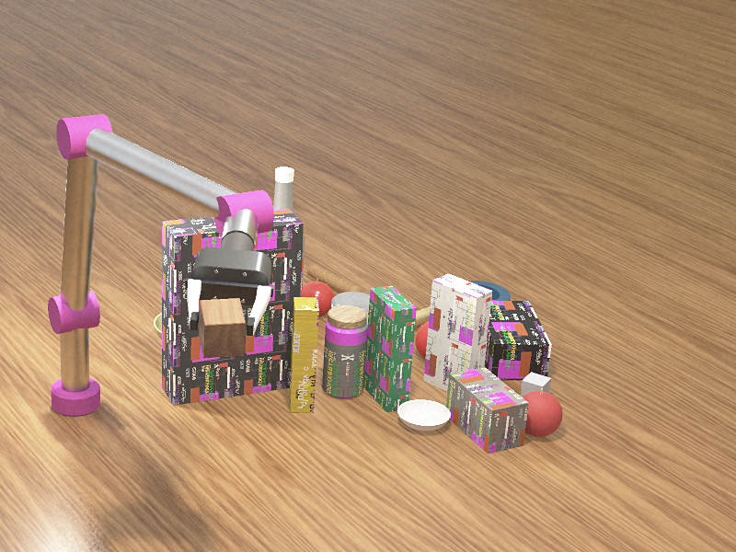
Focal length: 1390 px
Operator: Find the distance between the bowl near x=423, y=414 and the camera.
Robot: 2.15 metres
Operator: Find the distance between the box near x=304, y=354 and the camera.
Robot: 2.10 metres
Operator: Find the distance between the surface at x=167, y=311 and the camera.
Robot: 2.11 metres
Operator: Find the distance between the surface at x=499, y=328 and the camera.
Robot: 2.31 metres
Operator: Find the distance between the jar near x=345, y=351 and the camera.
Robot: 2.15 metres
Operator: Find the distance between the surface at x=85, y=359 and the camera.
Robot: 2.07 metres
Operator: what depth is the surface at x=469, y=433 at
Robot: 2.10 metres
